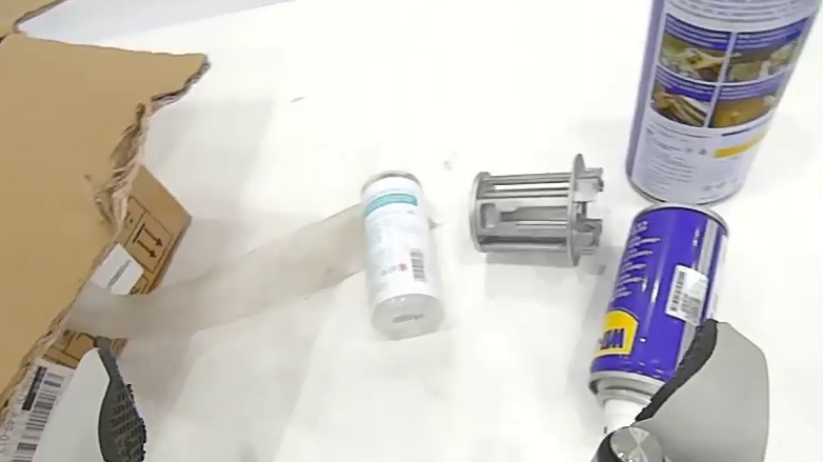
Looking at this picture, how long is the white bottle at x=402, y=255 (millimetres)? 100 millimetres end to end.
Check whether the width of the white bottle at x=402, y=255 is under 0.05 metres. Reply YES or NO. YES
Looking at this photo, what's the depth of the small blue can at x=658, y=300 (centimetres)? I'd estimate 21.4 centimetres.
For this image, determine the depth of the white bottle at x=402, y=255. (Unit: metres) Maybe 0.279 metres.
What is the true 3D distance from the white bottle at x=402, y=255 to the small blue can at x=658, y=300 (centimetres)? approx 13.1 centimetres
